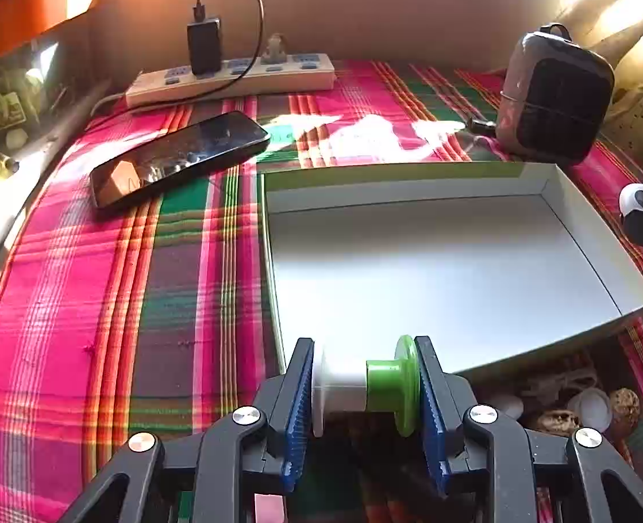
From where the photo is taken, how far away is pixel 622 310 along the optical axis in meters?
0.18

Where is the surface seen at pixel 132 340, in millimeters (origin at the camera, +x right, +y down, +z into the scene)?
(-109, 44, 179)

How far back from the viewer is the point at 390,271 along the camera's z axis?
21.1 cm

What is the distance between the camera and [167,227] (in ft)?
0.77

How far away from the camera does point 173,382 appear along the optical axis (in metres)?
0.17

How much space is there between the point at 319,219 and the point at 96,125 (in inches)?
12.85

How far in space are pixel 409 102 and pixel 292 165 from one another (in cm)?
19.3

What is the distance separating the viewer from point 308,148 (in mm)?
297

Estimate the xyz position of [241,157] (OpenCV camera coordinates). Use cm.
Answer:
(-6.9, -8.6, 28.3)

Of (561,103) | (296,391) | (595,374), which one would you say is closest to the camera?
(296,391)

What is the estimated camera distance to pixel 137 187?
0.806ft

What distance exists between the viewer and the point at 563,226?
243mm

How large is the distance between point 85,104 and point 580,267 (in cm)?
62.3

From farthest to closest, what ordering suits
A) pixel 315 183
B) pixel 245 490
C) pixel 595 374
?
1. pixel 315 183
2. pixel 595 374
3. pixel 245 490

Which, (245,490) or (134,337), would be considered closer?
(245,490)

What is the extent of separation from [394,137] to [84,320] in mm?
295

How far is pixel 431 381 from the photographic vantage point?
8.5cm

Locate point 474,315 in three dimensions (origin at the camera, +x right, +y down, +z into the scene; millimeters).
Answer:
(89, 32, 192)

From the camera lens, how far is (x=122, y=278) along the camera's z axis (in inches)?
8.12

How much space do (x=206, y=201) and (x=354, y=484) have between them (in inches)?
8.22

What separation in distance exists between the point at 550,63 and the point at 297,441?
33.8 cm

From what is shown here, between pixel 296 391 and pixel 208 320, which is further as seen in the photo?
pixel 208 320
